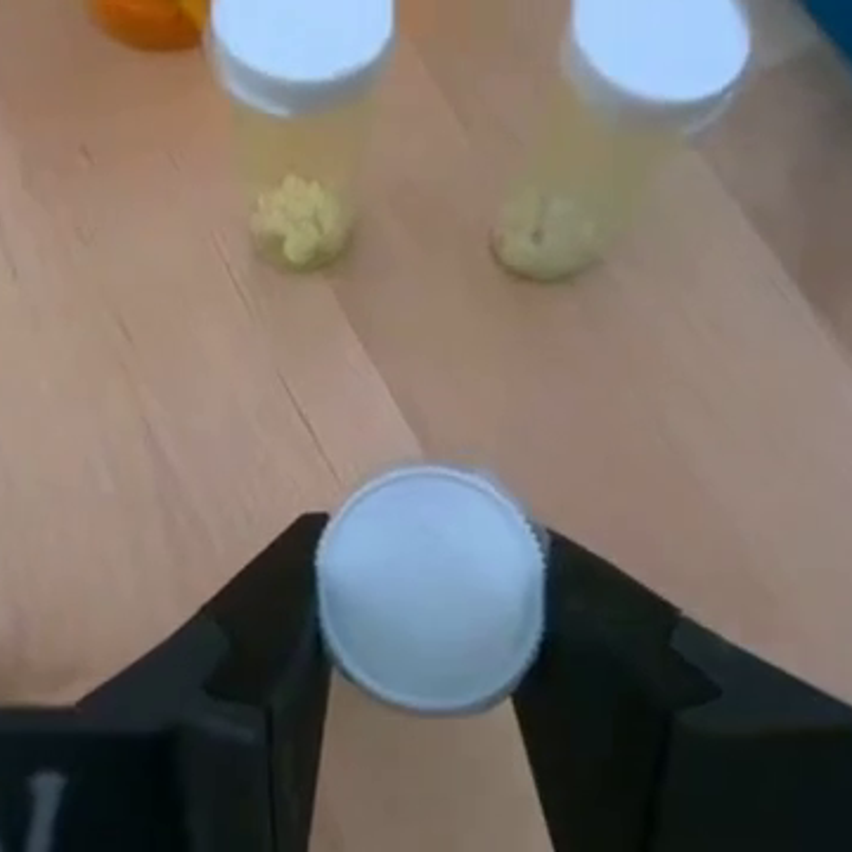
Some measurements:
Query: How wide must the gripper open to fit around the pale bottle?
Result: 2.5 cm
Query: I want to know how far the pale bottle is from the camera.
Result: 8.4 cm
